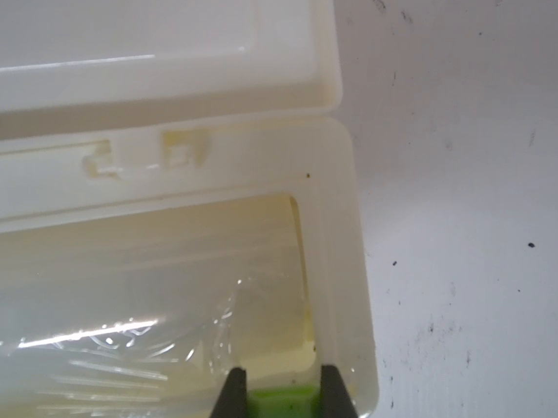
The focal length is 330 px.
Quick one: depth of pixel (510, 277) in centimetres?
20.1 centimeters.

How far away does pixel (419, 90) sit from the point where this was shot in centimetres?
18.6 centimeters.

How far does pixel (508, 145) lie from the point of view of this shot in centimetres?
19.7 centimeters.

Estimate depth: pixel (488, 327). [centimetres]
20.1 centimeters.

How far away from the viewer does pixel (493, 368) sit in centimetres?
20.2 centimeters.

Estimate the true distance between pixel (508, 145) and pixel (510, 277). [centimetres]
7.5 centimeters.

